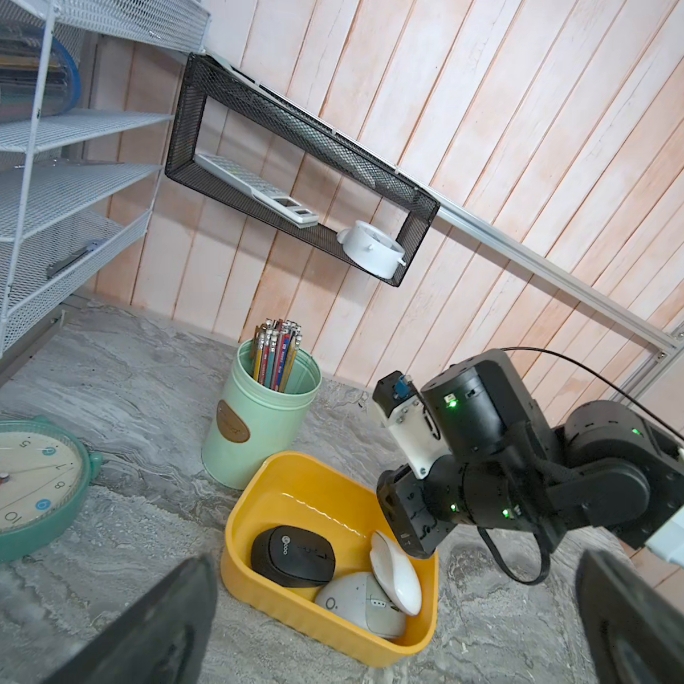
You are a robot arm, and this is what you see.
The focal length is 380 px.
Operator: Can you tell me whether the gripper should move up or down in the image to get away from the grey-white mouse at pixel column 354, row 597?
Robot: Up
Operator: Would a straight-line move of 700 millimetres from the gripper's fingertips be enough to reach the black mouse at pixel column 289, row 554? Answer yes or no.
Robot: Yes
Operator: Judging by the photo, is the grey-white mouse at pixel column 354, row 597 left of the gripper fingertips or right of them?
Robot: Left
Operator: Is the direct distance between the white mouse at pixel column 392, row 566 and the gripper's fingertips over 200 millimetres? Answer yes or no.
Robot: Yes
Operator: Does the gripper overshoot the grey-white mouse at pixel column 354, row 597 with its fingertips when it advances 90 millimetres in its pointing direction? Answer yes or no.
Robot: No
